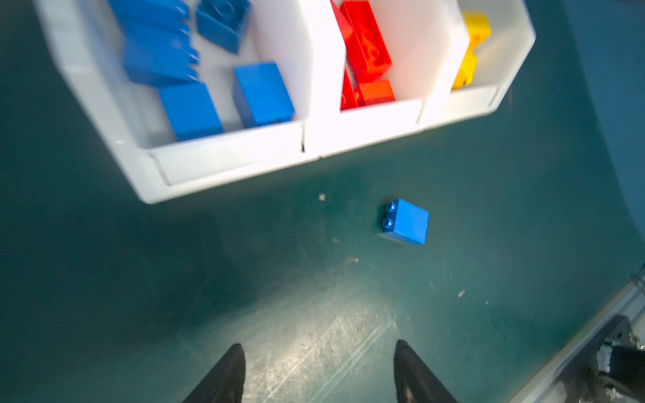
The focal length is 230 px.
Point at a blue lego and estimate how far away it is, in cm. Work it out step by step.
Pixel: (406, 220)
Opposite edges: (387, 214), (427, 228)
Size in the image = √((427 − 387)² + (228 − 214)²) = 42 px
Actual size ≈ 4.2 cm
Depth = focal length × actual size / size in the image = 230 × 4.2 / 42 = 23.0 cm
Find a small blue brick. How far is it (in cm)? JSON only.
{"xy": [191, 112], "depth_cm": 15.1}
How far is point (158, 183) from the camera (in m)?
0.126
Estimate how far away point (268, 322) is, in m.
0.172
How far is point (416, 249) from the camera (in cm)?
23.1
